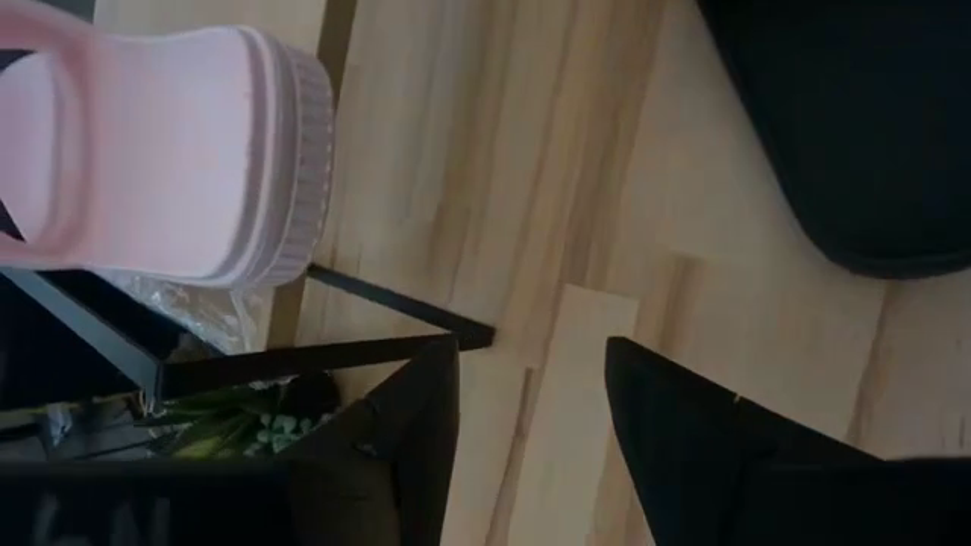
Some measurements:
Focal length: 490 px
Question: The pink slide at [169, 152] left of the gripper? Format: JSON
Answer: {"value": true}

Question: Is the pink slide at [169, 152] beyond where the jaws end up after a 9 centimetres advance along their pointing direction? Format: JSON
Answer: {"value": false}

